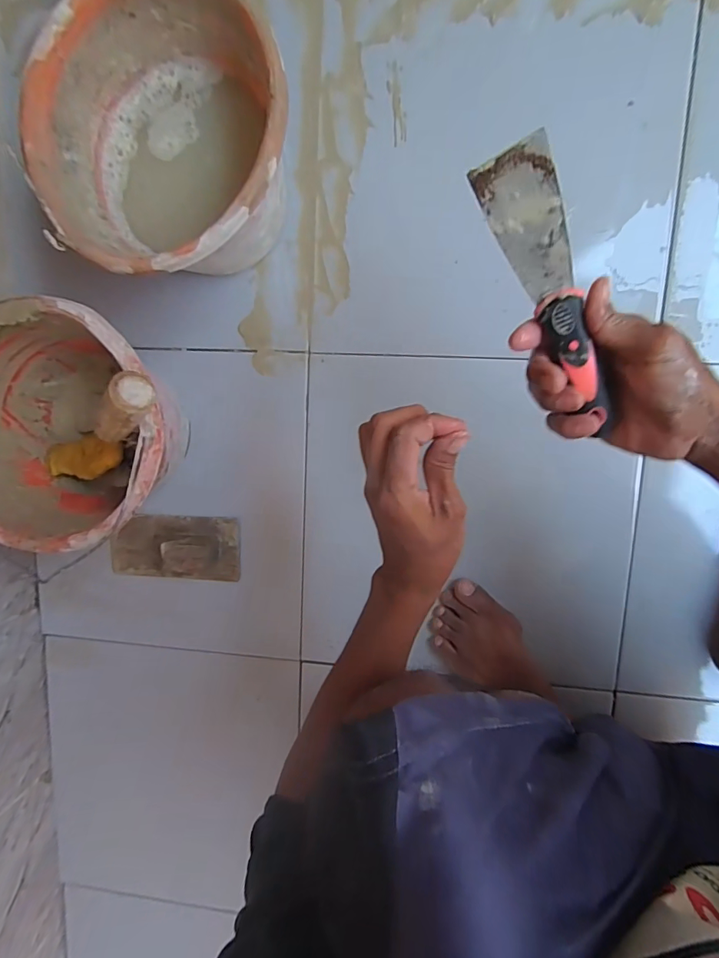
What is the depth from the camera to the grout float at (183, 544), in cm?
57.8
